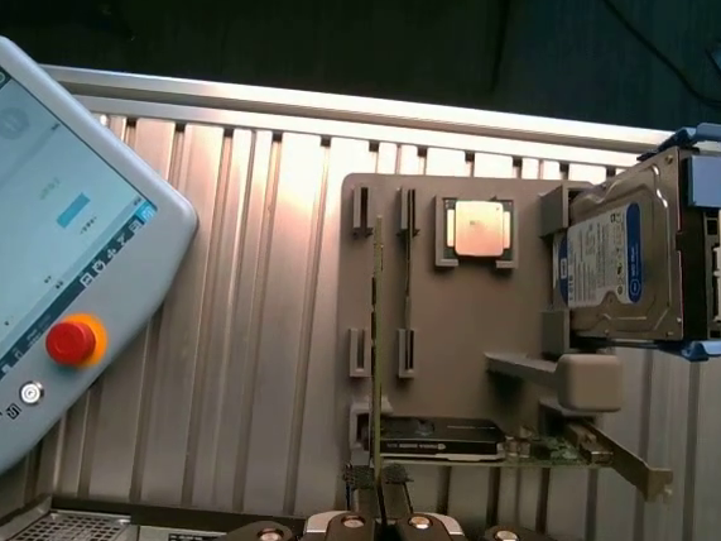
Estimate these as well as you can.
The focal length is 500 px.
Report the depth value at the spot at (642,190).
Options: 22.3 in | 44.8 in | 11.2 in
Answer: 11.2 in
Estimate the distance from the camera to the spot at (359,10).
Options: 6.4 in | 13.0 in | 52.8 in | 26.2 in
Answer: 52.8 in
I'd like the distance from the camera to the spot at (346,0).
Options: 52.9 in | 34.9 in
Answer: 52.9 in
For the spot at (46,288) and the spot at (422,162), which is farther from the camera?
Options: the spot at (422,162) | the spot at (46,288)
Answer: the spot at (422,162)
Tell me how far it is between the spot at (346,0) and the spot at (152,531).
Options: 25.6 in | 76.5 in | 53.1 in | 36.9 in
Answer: 53.1 in
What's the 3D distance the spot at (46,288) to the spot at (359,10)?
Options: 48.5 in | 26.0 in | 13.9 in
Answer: 48.5 in
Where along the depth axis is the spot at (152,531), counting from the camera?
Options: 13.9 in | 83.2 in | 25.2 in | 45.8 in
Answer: 13.9 in
